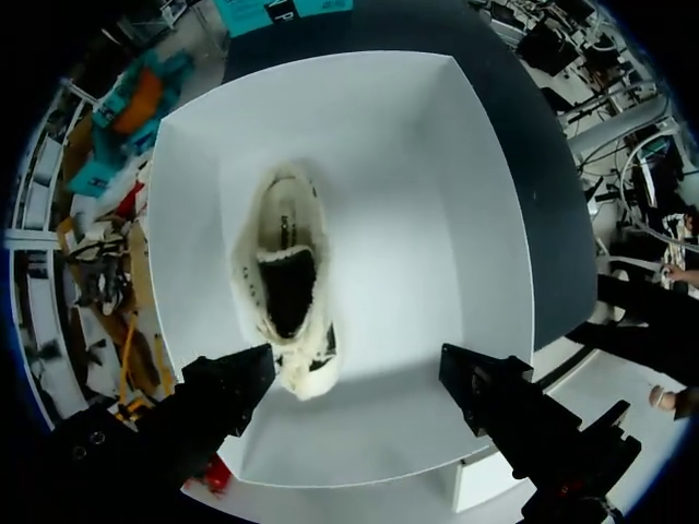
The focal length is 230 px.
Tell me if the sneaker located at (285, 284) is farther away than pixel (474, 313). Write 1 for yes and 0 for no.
0
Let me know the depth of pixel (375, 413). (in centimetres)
23.7
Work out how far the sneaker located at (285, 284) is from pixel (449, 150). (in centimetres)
22.7
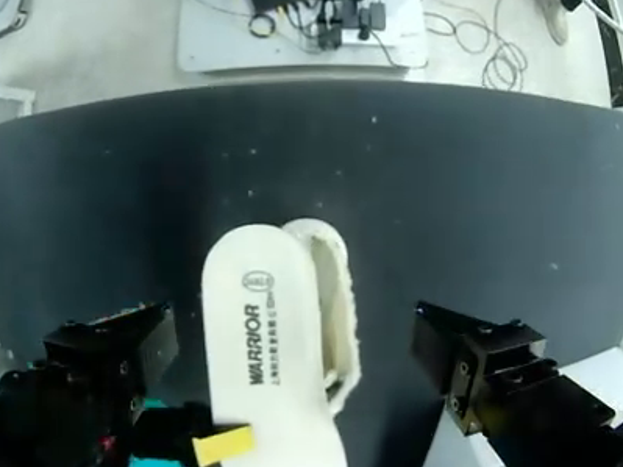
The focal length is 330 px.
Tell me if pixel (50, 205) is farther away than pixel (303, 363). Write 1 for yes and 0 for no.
1
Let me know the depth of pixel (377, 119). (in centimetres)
30.9
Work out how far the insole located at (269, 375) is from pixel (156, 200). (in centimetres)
23.7
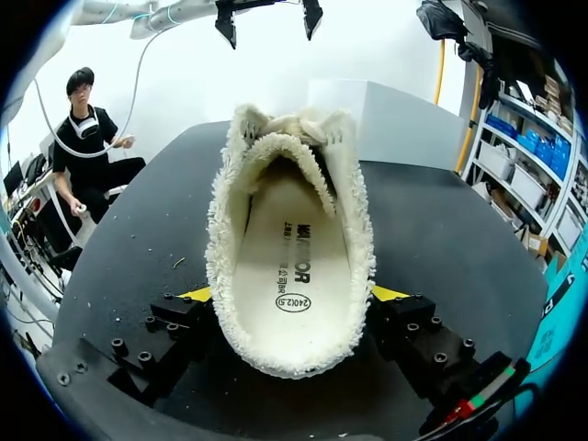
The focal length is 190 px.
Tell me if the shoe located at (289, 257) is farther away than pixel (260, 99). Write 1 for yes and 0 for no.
0
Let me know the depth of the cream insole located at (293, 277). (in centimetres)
10.1
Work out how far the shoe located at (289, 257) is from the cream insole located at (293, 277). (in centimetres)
1.4
